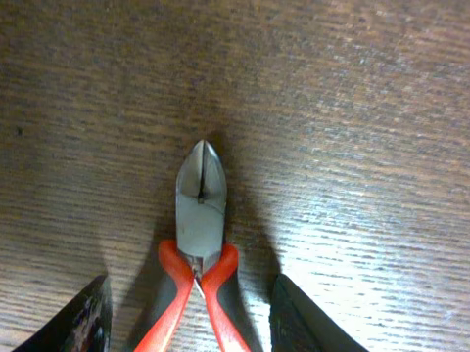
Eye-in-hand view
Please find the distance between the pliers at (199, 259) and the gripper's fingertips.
1.2 centimetres.
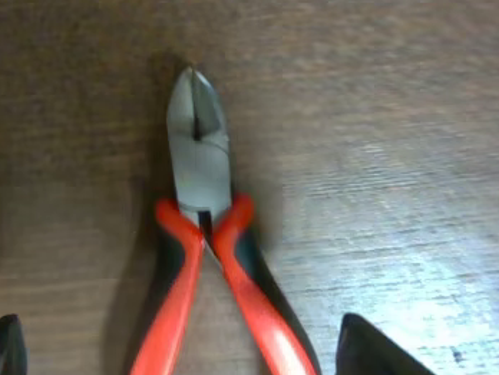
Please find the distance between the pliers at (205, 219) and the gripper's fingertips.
2.8 centimetres.
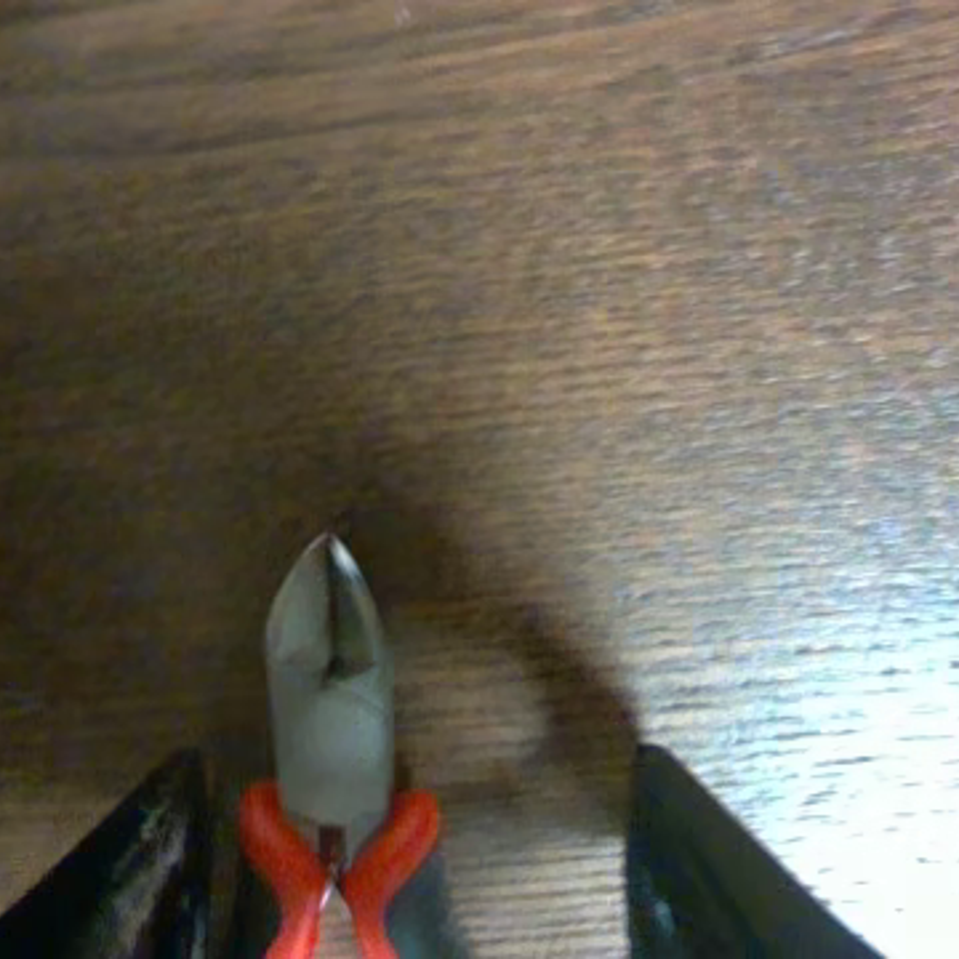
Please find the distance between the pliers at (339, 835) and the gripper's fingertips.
1.0 centimetres.
